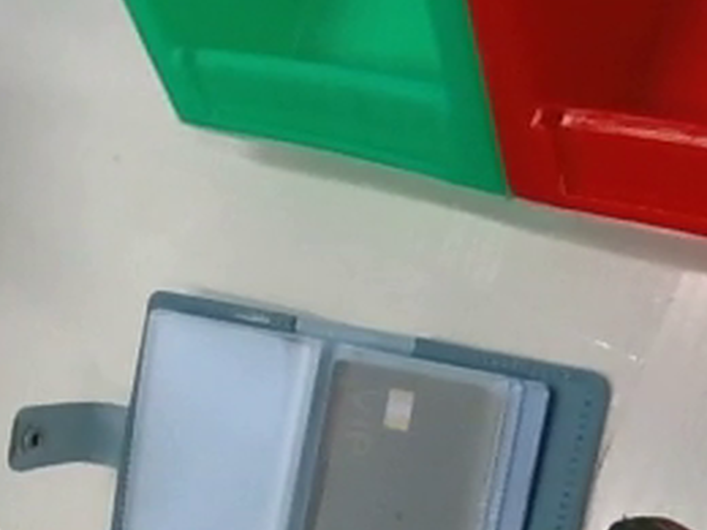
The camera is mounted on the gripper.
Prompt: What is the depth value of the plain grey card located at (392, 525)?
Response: Approximately 287 millimetres.

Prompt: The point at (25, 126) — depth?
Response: Around 433 millimetres.

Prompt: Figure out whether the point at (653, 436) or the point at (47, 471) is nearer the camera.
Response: The point at (653, 436) is the nearer one.

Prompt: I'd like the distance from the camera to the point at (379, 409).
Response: The camera is 296 millimetres from the point at (379, 409).

